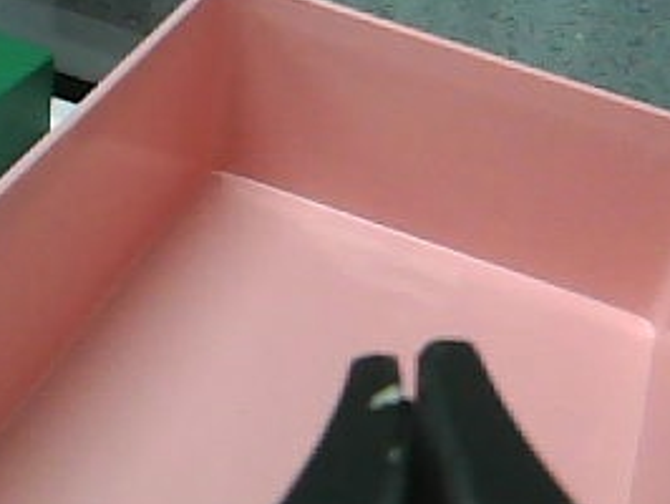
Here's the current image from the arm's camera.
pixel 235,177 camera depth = 57.9 cm.
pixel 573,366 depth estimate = 52.4 cm.
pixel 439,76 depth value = 51.6 cm.
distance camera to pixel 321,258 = 54.7 cm.
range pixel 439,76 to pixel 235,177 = 11.6 cm.
